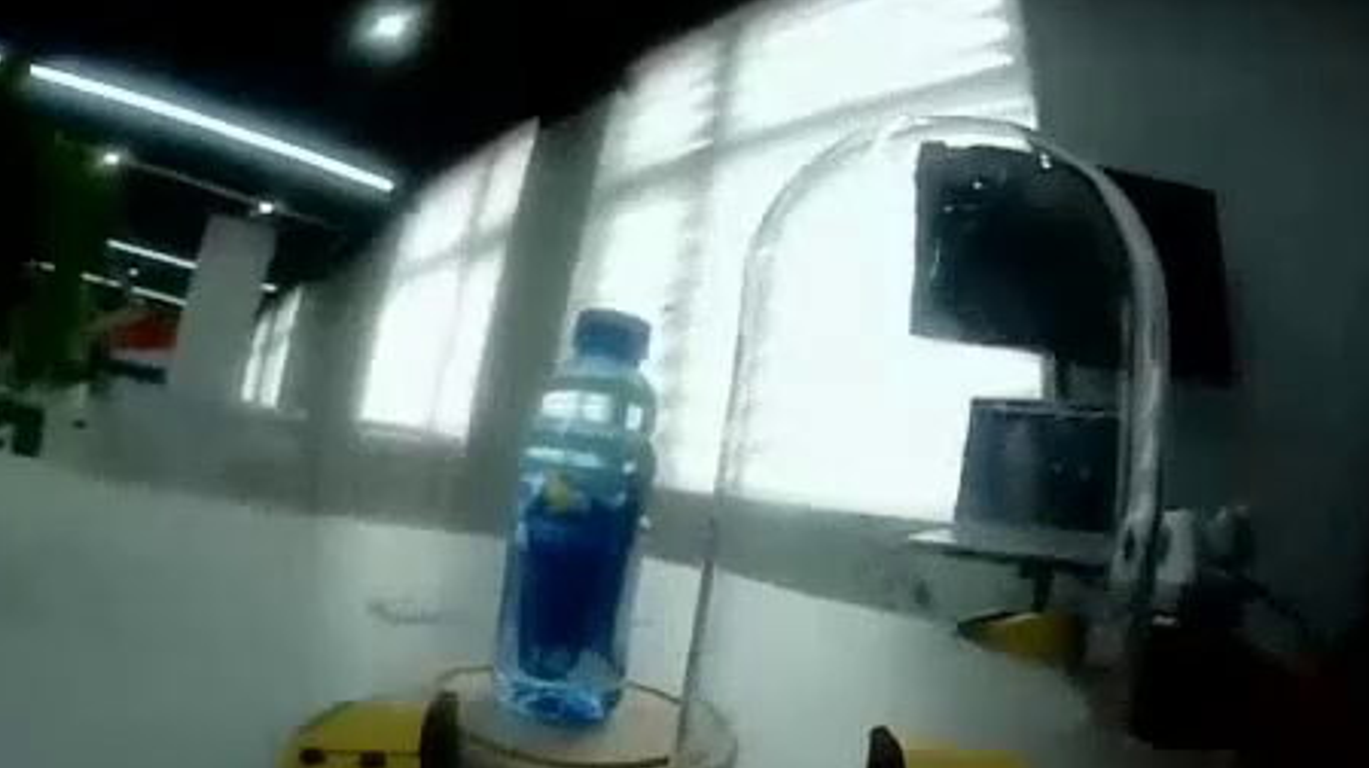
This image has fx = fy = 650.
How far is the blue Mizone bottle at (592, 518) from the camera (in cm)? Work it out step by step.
Real size ≈ 6.5 cm
Edge pixels: (516, 507), (645, 526)
Apparent size = √((645 − 516)² + (526 − 507)²) = 130 px
Depth = focal length × real size ÷ apparent size = 650 × 6.5 ÷ 130 = 32.5 cm
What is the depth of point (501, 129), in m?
3.79
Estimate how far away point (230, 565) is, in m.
0.51
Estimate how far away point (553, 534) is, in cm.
30.2
